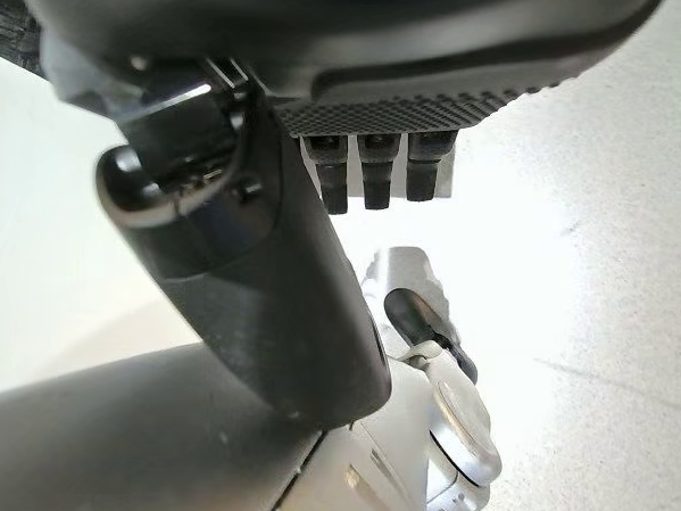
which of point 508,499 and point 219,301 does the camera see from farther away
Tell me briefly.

Point 508,499 sits farther back.

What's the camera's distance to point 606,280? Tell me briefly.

Maybe 20.7 in.

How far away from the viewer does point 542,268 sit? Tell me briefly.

Point 542,268 sits about 21.8 in away.

